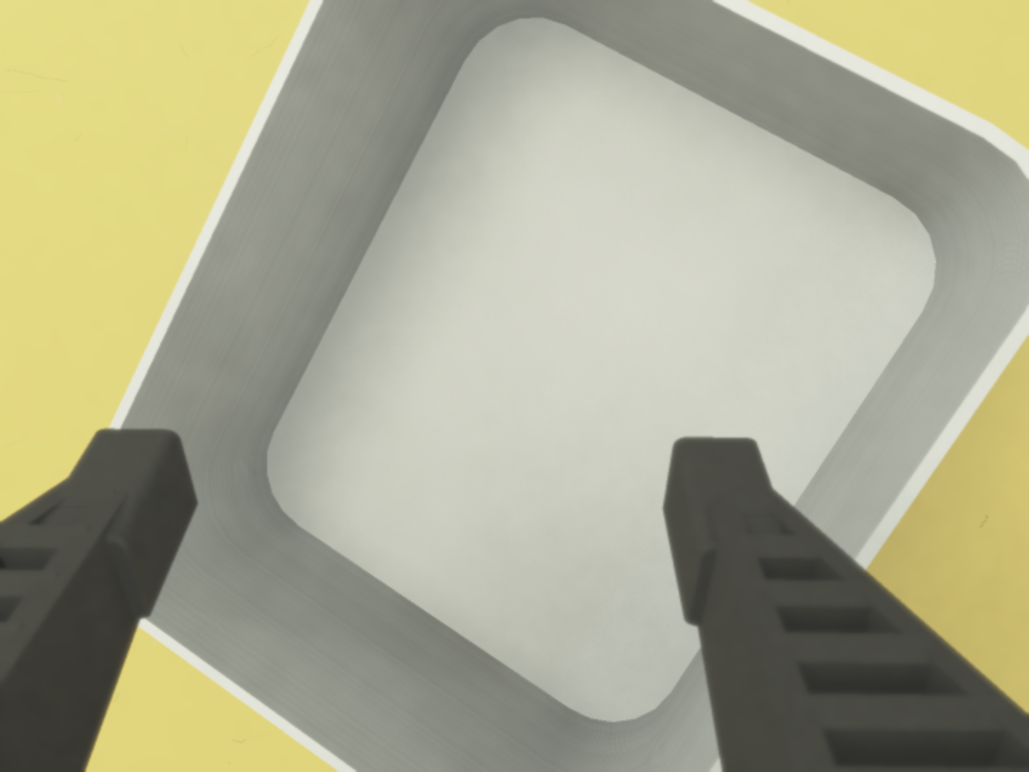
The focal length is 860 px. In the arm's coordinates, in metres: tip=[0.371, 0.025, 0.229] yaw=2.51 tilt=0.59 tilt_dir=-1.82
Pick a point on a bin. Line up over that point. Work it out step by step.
Bin: at (542, 355)
Going straight down, the gripper lands at: (590, 385)
Gap right in the picture ≈ -0.015 m
Gap up in the picture ≈ 0.008 m
Picture right, in the arm's axes = (cos(yaw), sin(yaw)) = (cos(2.51), sin(2.51)) = (-0.807, 0.590)
Picture up, in the arm's axes = (-sin(yaw), cos(yaw)) = (-0.590, -0.807)
Move = gap right · picture right + gap up · picture up = -0.015 · (-0.807, 0.590) + 0.008 · (-0.590, -0.807) = (0.007, -0.015) m
Goal = tip + move = (0.371, 0.025) + (0.007, -0.015) = (0.378, 0.010) m
Distance to move = √(0.007² + (-0.015)²) = 0.017 m
Lined up before the move (within 0.02 m)? 0.017 < 0.02, so yes
